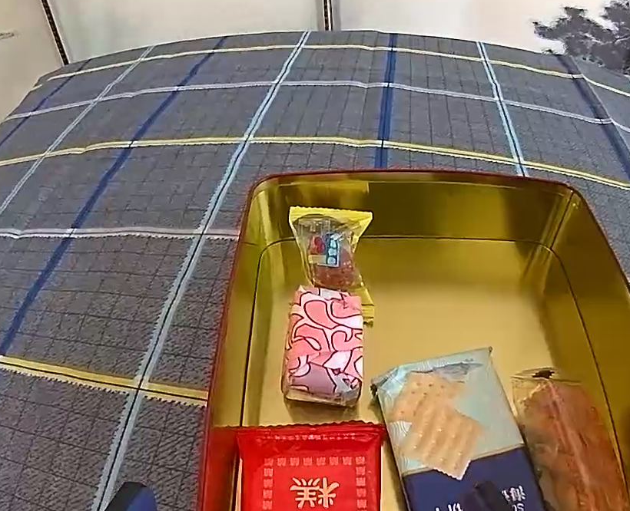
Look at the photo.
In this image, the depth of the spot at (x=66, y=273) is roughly 27.9 centimetres.
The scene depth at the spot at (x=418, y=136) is 35.6 centimetres.
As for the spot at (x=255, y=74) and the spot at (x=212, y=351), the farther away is the spot at (x=255, y=74).
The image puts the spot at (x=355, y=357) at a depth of 19.2 centimetres.
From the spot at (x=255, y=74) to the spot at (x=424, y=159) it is 22.2 centimetres.
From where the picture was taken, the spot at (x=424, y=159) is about 33.4 centimetres away.
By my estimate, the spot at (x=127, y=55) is 58.1 centimetres from the camera.
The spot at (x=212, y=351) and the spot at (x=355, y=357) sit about 7.6 centimetres from each other.
